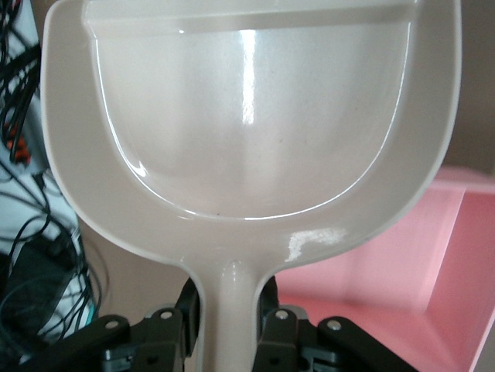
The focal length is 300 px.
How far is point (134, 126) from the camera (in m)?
0.193
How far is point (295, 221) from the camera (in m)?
0.182
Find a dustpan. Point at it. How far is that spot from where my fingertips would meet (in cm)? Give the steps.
Where the fingertips would meet: pixel (231, 302), depth ≈ 16.4 cm
Dustpan: pixel (247, 132), depth ≈ 19.0 cm
Ahead = object depth − fingertip depth = 19.0 − 16.4 = 2.6 cm
Right of the fingertips ≈ 0.9 cm
Down from the fingertips ≈ -9.8 cm
Distance = √(ahead² + right² + down²) = √(2.6² + 0.9² + (-9.8)²) = 10.2 cm
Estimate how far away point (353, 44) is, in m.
0.181
